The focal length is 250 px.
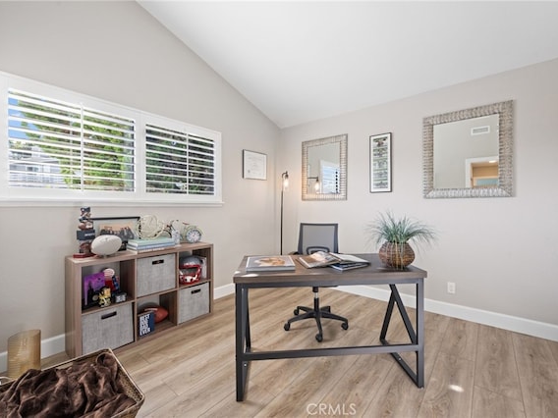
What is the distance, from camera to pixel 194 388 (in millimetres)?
1627

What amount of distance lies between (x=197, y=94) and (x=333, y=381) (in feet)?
10.3

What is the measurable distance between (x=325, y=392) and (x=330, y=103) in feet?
10.2

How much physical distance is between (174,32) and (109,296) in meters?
2.73

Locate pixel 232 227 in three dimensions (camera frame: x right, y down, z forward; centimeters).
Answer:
(-62, 25, 338)

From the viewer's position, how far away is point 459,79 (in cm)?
243

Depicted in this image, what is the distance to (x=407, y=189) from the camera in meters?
2.80

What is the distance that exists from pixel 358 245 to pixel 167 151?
256 centimetres

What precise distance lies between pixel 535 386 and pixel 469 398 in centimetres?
52

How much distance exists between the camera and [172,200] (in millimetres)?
2760

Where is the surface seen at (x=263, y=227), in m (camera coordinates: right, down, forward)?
(-0.22, 0.28, 3.84)

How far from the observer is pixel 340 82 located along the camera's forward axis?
9.45 ft

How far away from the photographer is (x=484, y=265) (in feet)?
7.66

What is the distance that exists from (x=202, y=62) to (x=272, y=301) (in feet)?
9.90

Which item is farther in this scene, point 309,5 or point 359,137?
point 359,137

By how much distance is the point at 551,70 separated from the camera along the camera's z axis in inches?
79.0

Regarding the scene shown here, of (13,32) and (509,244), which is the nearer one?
(13,32)

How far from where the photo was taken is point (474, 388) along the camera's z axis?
4.94 feet

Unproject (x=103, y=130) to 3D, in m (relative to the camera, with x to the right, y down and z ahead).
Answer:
(-1.56, -0.70, 2.31)

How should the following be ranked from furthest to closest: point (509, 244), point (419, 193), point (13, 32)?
point (419, 193)
point (509, 244)
point (13, 32)

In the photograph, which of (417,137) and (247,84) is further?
(247,84)

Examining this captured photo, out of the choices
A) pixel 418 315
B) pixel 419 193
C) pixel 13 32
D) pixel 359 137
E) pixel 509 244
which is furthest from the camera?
pixel 359 137

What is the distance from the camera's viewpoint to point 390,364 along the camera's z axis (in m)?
1.78
